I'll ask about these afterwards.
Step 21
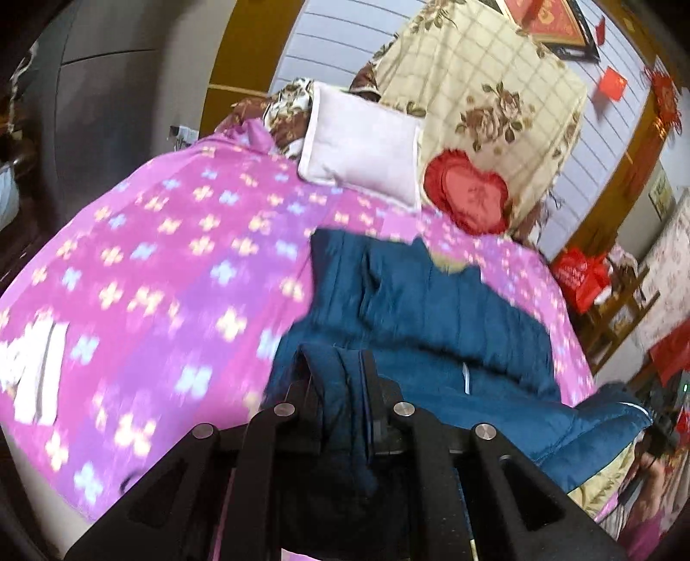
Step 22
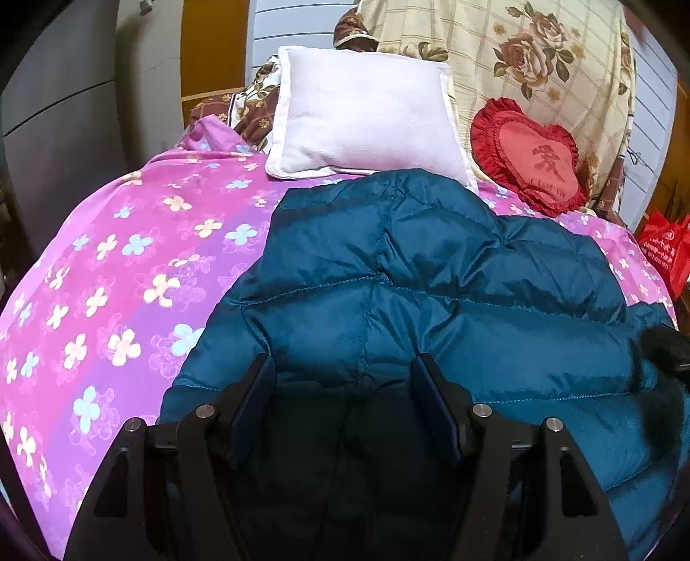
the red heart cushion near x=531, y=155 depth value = 539 millimeters
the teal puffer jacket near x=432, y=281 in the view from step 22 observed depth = 149 millimeters
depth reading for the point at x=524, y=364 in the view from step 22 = 122 millimeters
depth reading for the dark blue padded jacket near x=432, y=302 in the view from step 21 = 375 millimeters
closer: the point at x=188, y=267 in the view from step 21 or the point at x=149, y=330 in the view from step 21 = The point at x=149, y=330 in the view from step 21
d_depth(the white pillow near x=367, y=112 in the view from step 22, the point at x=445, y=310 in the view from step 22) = 267 millimeters
